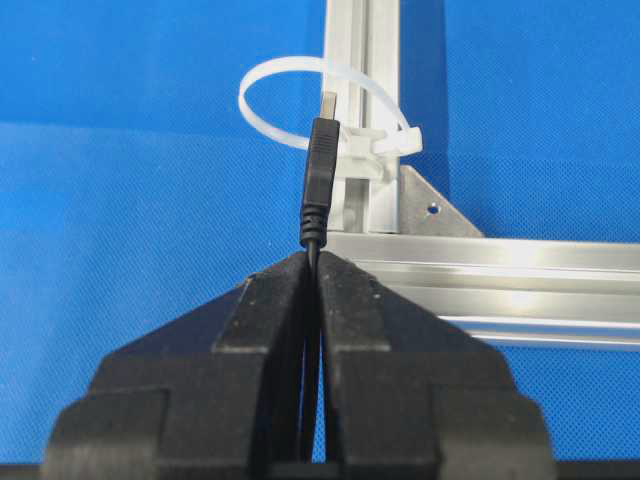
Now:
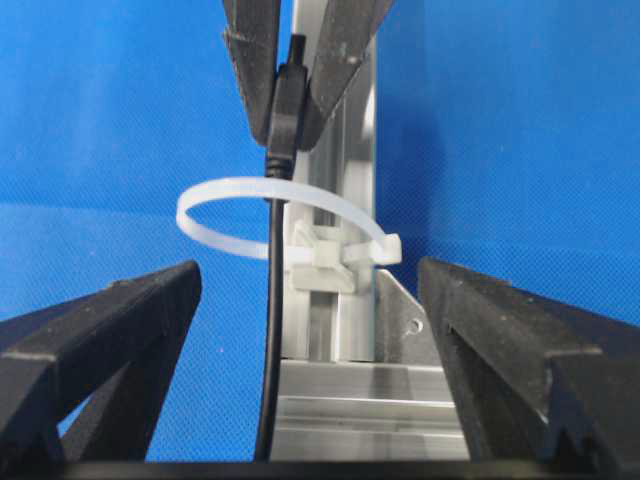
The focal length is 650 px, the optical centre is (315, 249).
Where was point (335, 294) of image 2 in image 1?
[366, 180]
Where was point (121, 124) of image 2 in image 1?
[182, 65]
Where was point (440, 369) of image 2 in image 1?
[455, 239]
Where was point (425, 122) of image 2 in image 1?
[443, 59]
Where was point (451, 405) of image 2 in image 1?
[465, 266]
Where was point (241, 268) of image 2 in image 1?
[285, 178]
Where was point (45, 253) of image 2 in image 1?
[120, 167]
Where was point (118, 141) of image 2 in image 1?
[180, 78]
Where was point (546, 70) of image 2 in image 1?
[550, 16]
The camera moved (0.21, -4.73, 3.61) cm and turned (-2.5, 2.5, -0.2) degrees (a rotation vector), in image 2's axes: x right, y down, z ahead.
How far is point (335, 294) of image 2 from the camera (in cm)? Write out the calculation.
Same point in image 1: (366, 180)
Lens distortion: small
With the camera's turn undone = (366, 180) rotated by (2.5, -2.5, 0.2) degrees = (338, 152)
Disparity in y = 152 - 294 = -142 px
Pixels from centre = 152 - 249 = -97 px
Depth = (focal length * move down - pixels from centre * move ahead) / disparity = (650 * (-4.73) - (-97) * 3.61) / (-142) = (-3074.5 - (-350.17)) / (-142) = -2724.33 / (-142) = 19.2 cm
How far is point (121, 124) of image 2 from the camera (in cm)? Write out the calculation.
Same point in image 1: (182, 65)
Lens distortion: small
With the camera's turn undone = (182, 65) rotated by (2.5, -2.5, 0.2) degrees = (151, 31)
Disparity in y = 31 - 124 = -93 px
Pixels from centre = 31 - 249 = -218 px
Depth = (focal length * move down - pixels from centre * move ahead) / disparity = (650 * (-4.73) - (-218) * 3.61) / (-93) = (-3074.5 - (-786.98)) / (-93) = -2287.52 / (-93) = 24.6 cm
